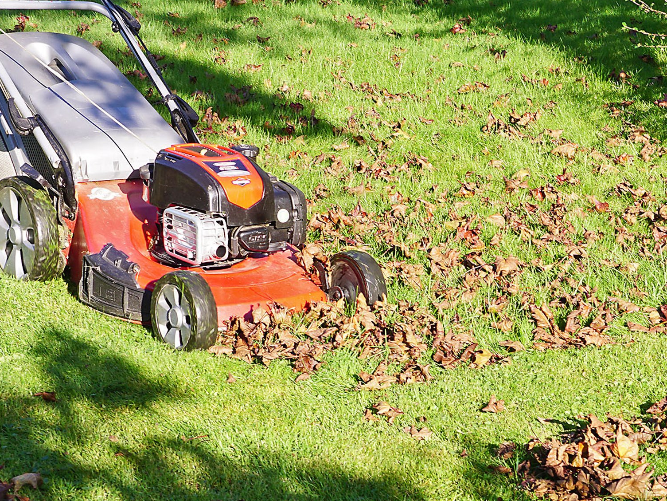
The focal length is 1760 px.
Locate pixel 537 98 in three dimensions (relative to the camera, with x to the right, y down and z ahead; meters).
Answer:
(1.67, -1.24, 14.39)

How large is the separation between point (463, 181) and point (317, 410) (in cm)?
511

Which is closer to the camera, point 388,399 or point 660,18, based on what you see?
point 388,399

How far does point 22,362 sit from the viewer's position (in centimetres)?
730

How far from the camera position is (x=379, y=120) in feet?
45.1

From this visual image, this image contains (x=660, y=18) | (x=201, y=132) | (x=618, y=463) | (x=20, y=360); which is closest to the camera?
(x=618, y=463)

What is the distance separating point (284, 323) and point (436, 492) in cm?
198

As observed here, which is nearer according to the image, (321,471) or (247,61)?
(321,471)

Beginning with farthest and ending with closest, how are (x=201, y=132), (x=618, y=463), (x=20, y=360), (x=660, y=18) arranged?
(x=660, y=18) → (x=201, y=132) → (x=20, y=360) → (x=618, y=463)

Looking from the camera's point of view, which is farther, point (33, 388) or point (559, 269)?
point (559, 269)

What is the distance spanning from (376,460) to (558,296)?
2.88 metres

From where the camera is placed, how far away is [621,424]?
6.78 m

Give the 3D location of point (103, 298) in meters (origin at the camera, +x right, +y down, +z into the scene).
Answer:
(-1.07, 0.23, 8.17)

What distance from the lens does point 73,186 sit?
8.63 meters

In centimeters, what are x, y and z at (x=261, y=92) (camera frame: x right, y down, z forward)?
(-61, -133, 1473)

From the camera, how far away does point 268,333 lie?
7.81 metres

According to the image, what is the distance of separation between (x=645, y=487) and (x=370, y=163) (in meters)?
6.60

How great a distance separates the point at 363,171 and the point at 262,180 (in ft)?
13.3

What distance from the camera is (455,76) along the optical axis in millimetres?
15078

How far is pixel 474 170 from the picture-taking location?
12.2m

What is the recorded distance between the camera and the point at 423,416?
7.03 meters

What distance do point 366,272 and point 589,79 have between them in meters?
7.07

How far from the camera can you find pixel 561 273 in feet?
31.1
